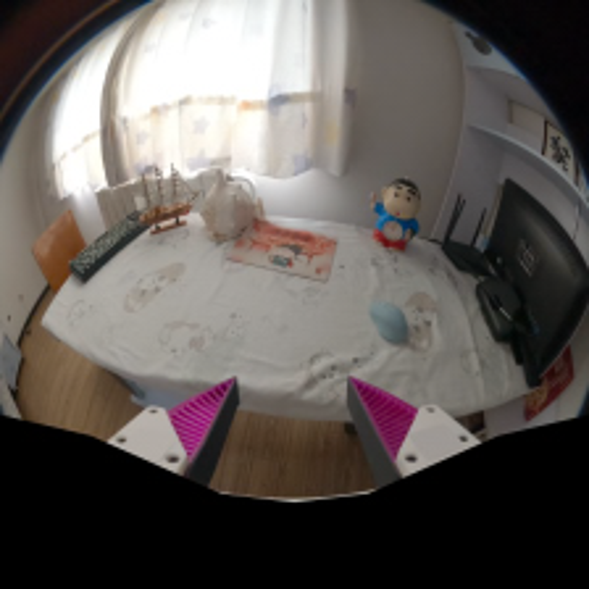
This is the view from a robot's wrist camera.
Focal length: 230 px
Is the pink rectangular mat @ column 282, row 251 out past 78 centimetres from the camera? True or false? false
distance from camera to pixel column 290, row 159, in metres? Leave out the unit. 0.684
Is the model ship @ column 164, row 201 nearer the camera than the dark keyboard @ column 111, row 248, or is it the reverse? dark keyboard
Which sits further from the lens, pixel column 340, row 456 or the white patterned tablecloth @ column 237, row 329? pixel column 340, row 456
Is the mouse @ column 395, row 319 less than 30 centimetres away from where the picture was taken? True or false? false
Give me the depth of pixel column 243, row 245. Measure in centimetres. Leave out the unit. 60.5
